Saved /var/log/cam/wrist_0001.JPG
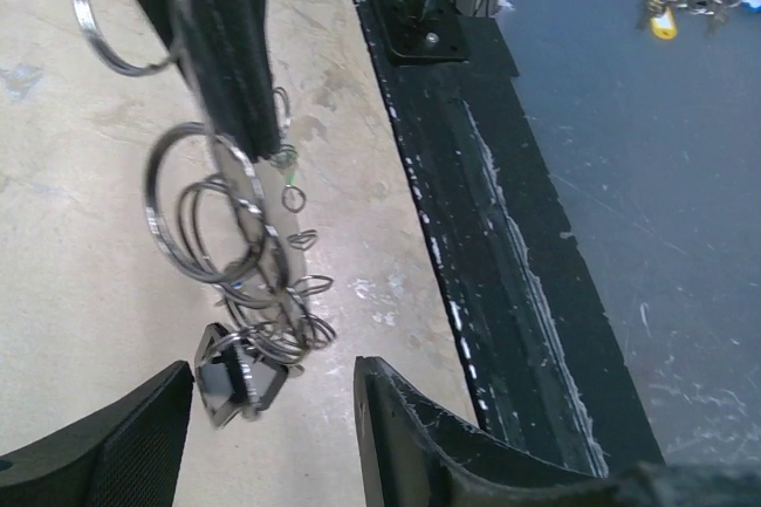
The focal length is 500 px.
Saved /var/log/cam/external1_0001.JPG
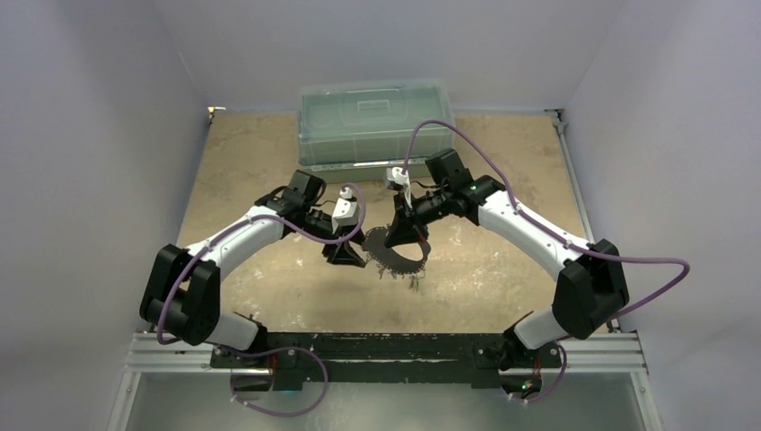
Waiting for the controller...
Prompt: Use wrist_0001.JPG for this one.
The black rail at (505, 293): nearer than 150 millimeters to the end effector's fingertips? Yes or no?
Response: No.

